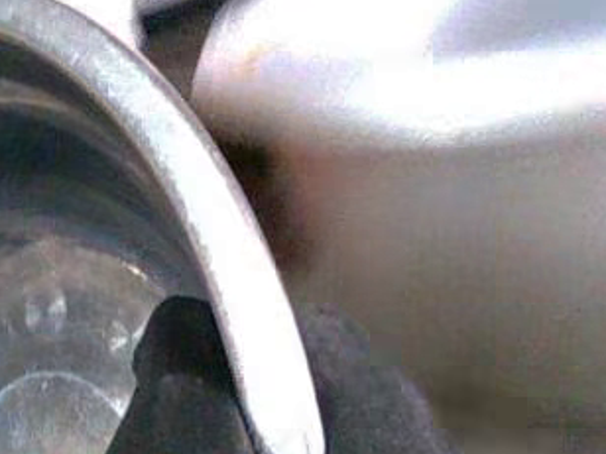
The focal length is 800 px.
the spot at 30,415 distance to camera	13.4 cm
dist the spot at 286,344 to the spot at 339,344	0.9 cm
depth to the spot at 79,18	8.5 cm
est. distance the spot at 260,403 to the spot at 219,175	2.1 cm
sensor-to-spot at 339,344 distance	7.6 cm
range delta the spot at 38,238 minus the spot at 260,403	6.8 cm
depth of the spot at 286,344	6.8 cm
